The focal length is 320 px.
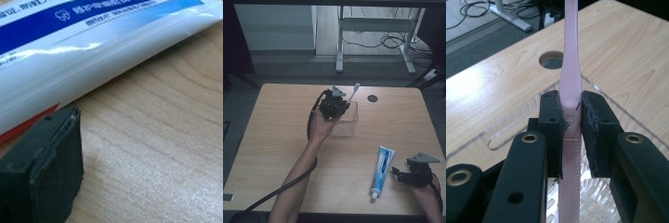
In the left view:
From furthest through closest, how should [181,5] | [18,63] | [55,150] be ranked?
1. [181,5]
2. [18,63]
3. [55,150]

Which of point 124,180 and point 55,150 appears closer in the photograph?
point 55,150

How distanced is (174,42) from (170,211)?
6.2 cm

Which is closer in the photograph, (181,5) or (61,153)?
(61,153)

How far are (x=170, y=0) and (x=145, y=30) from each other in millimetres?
21

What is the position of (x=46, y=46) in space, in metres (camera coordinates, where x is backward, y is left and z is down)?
(-0.105, 0.020, -0.020)

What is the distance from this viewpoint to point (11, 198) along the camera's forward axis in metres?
0.07

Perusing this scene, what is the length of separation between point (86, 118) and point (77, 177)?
0.03 metres

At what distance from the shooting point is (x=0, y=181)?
65mm

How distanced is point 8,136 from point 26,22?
3.7cm

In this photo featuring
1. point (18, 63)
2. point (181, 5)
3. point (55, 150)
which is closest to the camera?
point (55, 150)

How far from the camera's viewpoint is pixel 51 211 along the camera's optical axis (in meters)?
0.07

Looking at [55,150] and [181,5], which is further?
[181,5]

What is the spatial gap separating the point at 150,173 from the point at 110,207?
0.054ft

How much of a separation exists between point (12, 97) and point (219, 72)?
74mm

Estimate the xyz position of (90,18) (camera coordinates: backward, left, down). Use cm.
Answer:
(-11.2, 0.7, -3.2)

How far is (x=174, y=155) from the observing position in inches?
4.23

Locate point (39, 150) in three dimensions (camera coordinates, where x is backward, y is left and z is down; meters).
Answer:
(-0.072, 0.015, 0.008)

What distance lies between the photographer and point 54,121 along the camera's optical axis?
85 millimetres

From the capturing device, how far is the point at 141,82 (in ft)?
0.41

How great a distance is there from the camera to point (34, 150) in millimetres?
72

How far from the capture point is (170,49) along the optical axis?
0.13m

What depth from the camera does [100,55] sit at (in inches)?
4.32
